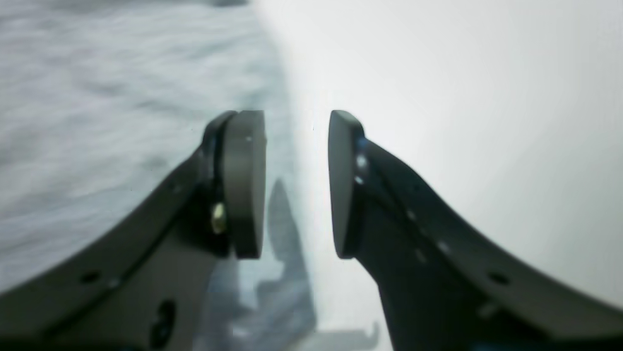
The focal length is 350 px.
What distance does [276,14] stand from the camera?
215 mm

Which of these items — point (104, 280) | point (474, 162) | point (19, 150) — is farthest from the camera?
point (474, 162)

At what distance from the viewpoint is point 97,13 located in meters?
0.185

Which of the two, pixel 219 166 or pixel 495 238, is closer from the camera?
pixel 219 166

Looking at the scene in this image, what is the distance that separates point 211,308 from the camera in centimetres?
19.9

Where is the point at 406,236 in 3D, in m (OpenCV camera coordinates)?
(0.019, 0.012, 0.071)

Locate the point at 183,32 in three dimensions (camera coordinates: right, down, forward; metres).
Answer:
(-0.075, -0.084, 0.198)

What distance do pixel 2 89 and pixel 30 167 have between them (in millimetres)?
42

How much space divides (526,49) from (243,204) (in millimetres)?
288

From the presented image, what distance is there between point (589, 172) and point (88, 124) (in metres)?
0.368

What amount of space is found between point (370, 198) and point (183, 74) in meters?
0.158

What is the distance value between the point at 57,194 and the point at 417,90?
228mm

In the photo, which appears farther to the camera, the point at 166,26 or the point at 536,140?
the point at 536,140

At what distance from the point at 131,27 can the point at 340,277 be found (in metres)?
0.193

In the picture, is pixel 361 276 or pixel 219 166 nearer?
pixel 219 166

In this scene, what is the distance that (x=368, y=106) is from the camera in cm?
23.2

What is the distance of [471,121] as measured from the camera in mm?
256

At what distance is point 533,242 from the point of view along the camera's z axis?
0.267 metres

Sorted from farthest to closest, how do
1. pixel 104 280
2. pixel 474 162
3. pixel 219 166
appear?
pixel 474 162
pixel 219 166
pixel 104 280

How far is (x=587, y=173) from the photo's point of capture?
11.32 inches

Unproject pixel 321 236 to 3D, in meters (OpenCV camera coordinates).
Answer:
(0.006, 0.038, 0.219)

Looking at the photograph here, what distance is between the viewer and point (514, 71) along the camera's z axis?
0.886ft

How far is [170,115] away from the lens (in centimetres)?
19.5
